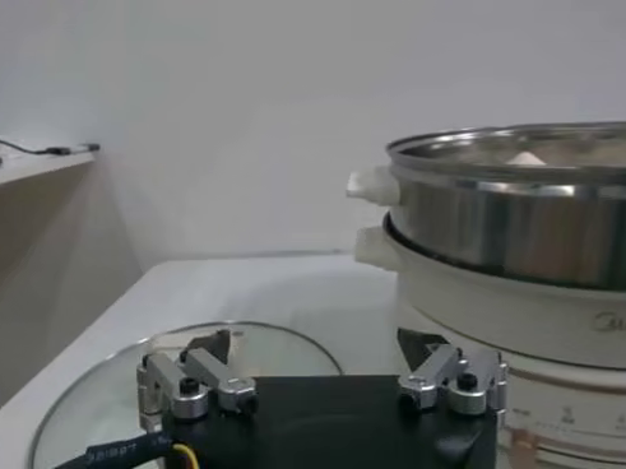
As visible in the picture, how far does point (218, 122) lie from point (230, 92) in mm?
53

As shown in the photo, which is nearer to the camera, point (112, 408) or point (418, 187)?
point (418, 187)

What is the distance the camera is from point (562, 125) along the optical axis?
0.466 meters

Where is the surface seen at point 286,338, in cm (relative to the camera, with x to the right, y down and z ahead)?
(-3.2, 12.0, 48.4)

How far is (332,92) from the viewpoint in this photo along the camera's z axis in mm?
678

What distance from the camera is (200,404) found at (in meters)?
0.155

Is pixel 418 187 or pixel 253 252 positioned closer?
pixel 418 187

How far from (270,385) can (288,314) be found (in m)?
0.382

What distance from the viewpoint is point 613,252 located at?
0.243 m

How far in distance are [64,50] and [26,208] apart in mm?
296

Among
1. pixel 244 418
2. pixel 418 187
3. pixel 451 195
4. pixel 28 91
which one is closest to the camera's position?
pixel 244 418

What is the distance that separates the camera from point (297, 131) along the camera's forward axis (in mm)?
699

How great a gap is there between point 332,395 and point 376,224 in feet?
1.933

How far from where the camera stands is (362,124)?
0.691m

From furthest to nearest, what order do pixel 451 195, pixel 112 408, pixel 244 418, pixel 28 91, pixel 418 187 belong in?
pixel 28 91
pixel 112 408
pixel 418 187
pixel 451 195
pixel 244 418

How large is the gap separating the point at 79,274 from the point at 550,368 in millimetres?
795

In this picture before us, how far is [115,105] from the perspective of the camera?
696 millimetres

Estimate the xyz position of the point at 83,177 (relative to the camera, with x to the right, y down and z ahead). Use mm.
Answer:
(-414, -102, 733)

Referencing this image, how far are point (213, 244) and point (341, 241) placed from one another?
9.16 inches

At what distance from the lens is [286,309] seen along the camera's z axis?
1.853ft

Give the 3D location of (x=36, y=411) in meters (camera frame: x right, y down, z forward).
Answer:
(-0.269, 0.171, 0.388)

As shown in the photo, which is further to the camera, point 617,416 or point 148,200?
point 148,200

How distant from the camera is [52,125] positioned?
710 millimetres
